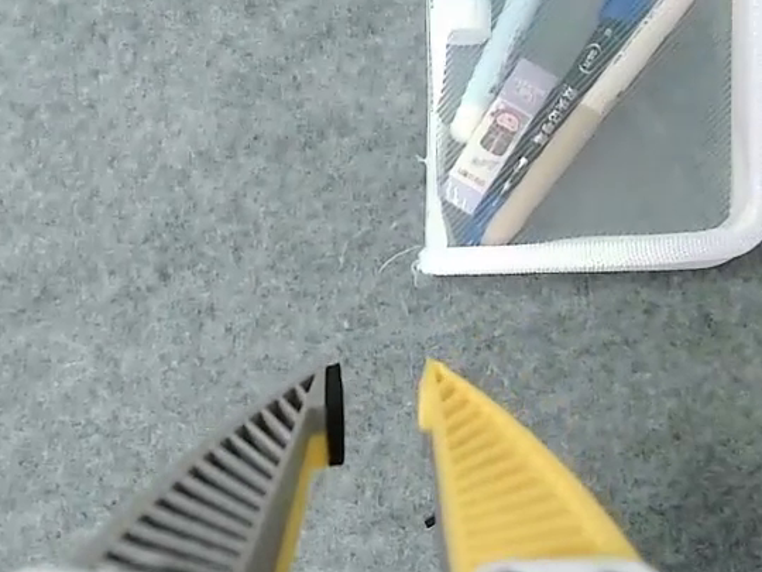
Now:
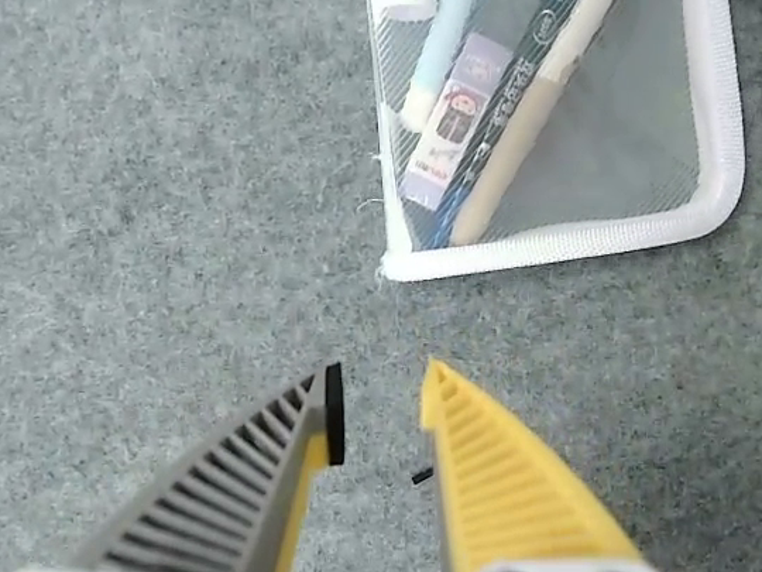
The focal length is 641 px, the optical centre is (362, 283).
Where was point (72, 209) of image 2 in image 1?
[114, 267]
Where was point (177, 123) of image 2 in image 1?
[212, 191]
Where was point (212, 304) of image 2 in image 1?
[240, 355]
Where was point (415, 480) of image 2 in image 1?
[428, 524]
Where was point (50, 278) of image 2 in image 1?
[91, 330]
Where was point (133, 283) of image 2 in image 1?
[167, 335]
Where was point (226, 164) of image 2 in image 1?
[256, 228]
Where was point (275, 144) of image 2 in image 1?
[301, 211]
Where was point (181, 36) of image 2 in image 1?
[218, 114]
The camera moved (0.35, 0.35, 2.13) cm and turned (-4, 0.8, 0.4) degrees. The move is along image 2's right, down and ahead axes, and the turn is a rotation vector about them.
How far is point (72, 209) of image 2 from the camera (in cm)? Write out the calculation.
In image 1: (114, 267)
Lens distortion: small
Corrected for the turn = (114, 267) rotated by (4, -0.8, -0.4) degrees = (102, 224)
Disparity in x = 102 - 72 = 30 px
Pixels from centre = 102 - 362 = -260 px
Depth = (focal length * move right - pixels from centre * move ahead) / disparity = (641 * 0.35 - (-260) * 2.13) / 30 = (224.35 - (-553.8)) / 30 = 778.15 / 30 = 25.9 cm
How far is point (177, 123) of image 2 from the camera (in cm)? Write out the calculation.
In image 1: (212, 191)
Lens distortion: small
Corrected for the turn = (212, 191) rotated by (4, -0.8, -0.4) degrees = (200, 145)
Disparity in x = 200 - 177 = 23 px
Pixels from centre = 200 - 362 = -162 px
Depth = (focal length * move right - pixels from centre * move ahead) / disparity = (641 * 0.35 - (-162) * 2.13) / 23 = (224.35 - (-345.06)) / 23 = 569.41 / 23 = 24.8 cm
